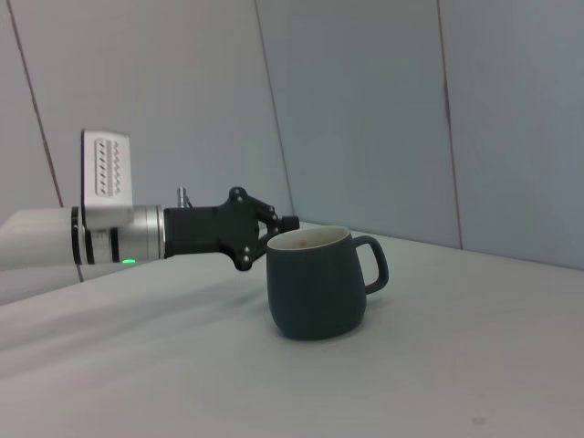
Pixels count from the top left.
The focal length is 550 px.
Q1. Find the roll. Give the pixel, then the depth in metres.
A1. I don't see the roll anywhere in the frame.

Q2. Find the cup. Give the pixel, then the depth in metres.
A2. <315, 292>, 0.496 meters

Q3. Find the distance between pixel <569, 88> and the camera.
A3. 0.533 meters

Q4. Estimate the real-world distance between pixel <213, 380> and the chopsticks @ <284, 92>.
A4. I can't see the chopsticks here.

